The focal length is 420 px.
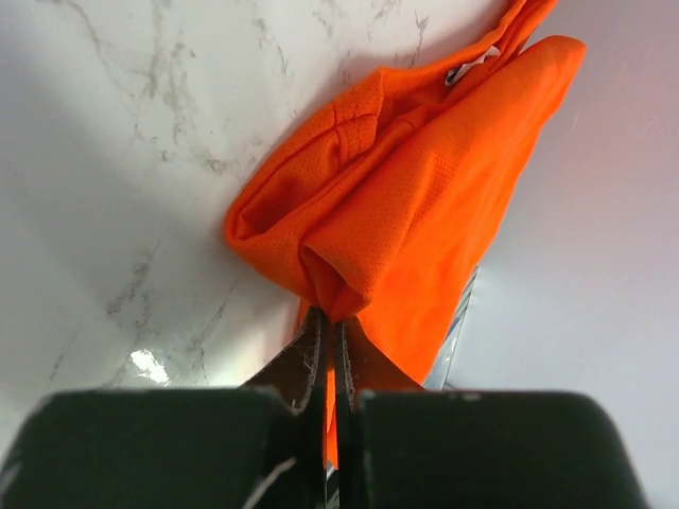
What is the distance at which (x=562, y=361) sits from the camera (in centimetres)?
45.5

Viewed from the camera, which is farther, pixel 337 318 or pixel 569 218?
pixel 569 218

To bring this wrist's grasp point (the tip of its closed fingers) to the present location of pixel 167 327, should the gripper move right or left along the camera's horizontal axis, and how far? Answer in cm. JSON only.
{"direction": "left", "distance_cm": 4.3}

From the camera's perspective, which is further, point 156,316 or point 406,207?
point 406,207

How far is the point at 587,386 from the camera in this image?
0.45m

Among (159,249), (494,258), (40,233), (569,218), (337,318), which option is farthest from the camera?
(494,258)

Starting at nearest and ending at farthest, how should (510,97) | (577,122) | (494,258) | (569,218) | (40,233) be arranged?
(40,233) → (510,97) → (577,122) → (569,218) → (494,258)

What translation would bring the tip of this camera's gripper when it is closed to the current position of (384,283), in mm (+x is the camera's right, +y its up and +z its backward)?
(21, 9, -19)

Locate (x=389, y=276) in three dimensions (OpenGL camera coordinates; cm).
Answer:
(2.1, -0.8, -16.7)

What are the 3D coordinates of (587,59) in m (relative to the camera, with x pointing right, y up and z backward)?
(0.158, 0.124, -0.260)

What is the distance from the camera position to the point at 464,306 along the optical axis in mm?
480

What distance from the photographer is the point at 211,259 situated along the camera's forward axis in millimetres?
111

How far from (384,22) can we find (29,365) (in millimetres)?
129

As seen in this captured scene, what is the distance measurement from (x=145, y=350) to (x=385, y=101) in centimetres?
10.5

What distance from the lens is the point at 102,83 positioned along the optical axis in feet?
0.23

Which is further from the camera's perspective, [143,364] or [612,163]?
[612,163]

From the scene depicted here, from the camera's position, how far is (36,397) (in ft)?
0.28

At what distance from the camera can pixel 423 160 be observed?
0.13m

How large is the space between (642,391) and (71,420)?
50.9 centimetres

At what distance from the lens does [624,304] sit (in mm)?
361

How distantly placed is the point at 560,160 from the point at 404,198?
0.25 metres

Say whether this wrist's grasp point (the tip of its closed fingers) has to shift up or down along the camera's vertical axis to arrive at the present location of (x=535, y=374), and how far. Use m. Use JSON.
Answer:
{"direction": "down", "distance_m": 0.123}

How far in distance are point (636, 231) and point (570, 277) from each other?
0.251ft

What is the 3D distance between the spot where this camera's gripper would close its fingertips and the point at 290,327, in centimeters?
2.4

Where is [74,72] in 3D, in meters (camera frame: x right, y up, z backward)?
(-0.043, 0.030, -0.067)

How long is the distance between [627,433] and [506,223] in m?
0.29

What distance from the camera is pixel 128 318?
3.84 inches
